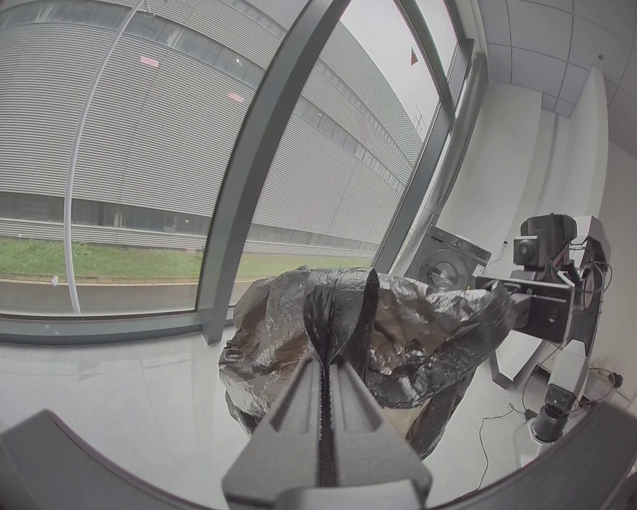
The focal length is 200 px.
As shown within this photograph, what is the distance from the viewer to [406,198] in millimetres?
1531

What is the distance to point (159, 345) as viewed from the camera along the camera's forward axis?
606 mm

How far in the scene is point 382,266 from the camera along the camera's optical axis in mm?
1663

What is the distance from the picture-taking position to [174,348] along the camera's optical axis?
63.2 centimetres

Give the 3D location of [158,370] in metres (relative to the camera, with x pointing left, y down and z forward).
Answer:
(0.536, 0.391, 0.515)

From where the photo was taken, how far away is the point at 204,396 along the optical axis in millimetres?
522

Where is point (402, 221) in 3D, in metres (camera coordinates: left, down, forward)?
(-0.684, -0.265, 1.558)

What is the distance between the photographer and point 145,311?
2.048 feet

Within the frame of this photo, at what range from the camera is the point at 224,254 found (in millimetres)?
625

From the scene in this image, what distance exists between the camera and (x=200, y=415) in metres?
0.459

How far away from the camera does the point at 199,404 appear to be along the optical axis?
49.1 centimetres
